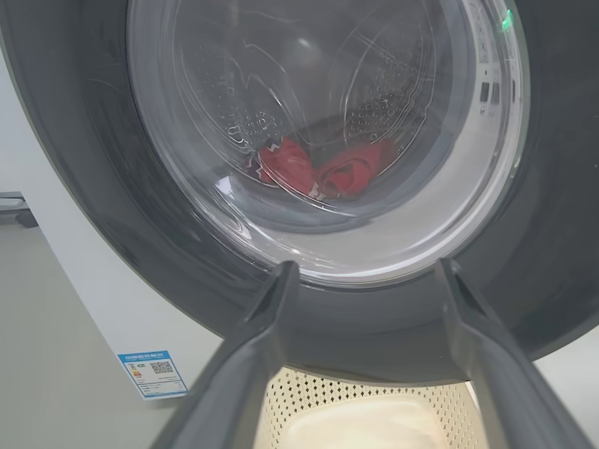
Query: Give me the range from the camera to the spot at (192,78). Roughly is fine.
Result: 34 centimetres.
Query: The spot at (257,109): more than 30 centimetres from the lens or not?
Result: yes
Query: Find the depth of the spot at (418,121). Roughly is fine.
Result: Maybe 36 centimetres.
